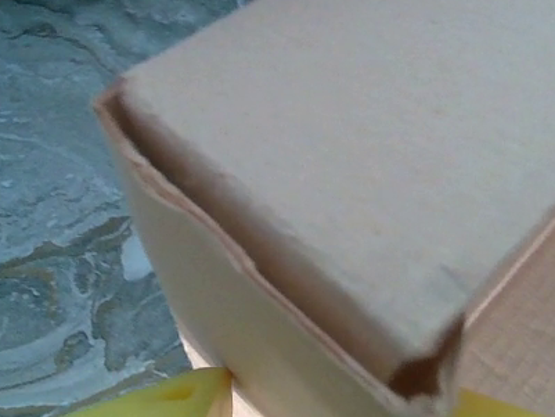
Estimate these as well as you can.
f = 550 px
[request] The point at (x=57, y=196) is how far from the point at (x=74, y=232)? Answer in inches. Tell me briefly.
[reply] That's roughly 0.5 in.
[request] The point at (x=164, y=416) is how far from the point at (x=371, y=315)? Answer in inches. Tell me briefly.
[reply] That's roughly 1.7 in.
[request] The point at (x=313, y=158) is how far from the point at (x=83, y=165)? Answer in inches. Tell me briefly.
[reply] That's roughly 5.1 in.
